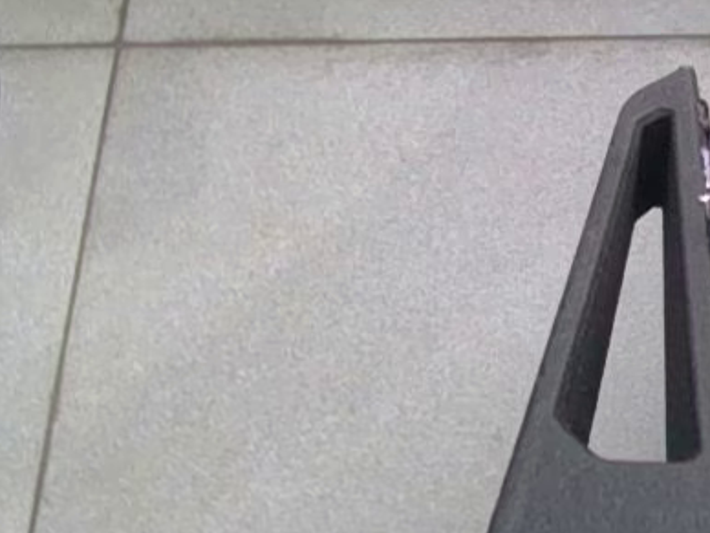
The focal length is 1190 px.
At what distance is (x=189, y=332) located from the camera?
29.73 inches

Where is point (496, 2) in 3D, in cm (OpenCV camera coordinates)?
(9.2, -17.1, 75.8)

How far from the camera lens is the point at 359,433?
0.71m

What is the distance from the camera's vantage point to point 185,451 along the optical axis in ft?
2.42

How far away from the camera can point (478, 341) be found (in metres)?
0.71

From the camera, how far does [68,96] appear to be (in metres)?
0.81

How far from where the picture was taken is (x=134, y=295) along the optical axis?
769 millimetres

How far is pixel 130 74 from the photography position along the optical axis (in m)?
0.81

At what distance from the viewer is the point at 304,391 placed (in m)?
0.73

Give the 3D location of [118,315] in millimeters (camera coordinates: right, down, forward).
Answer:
(-137, 27, 769)

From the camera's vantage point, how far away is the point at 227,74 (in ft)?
2.59

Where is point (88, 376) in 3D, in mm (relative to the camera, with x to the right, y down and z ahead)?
(-152, 63, 764)
